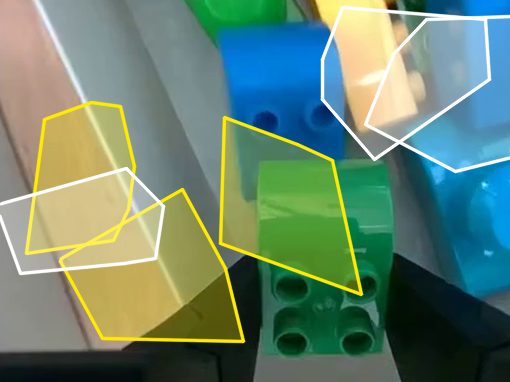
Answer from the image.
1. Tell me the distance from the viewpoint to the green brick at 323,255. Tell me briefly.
About 9.1 centimetres.
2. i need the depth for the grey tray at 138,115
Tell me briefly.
Approximately 13.3 centimetres.
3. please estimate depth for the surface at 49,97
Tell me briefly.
17.7 centimetres, roughly.
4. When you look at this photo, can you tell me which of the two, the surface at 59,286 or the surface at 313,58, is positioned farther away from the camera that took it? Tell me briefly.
The surface at 59,286, by depth.
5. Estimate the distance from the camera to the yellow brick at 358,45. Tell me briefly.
Close to 12.0 centimetres.
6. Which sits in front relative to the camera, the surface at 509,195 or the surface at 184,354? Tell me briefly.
The surface at 184,354, I think.
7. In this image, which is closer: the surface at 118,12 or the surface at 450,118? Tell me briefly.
the surface at 450,118
